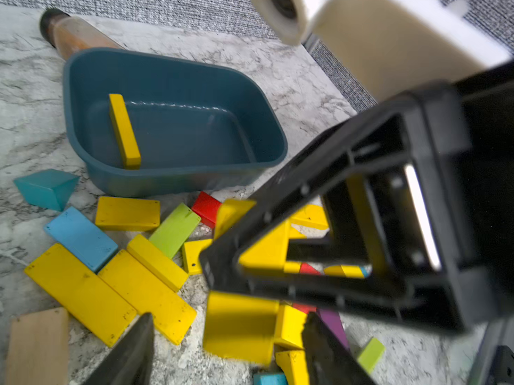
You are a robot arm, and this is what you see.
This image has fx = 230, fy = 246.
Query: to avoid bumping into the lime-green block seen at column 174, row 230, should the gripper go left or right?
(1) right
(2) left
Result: 1
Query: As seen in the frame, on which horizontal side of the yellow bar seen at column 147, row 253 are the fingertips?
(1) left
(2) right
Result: 2
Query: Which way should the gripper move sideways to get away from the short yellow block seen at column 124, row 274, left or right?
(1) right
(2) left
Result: 1
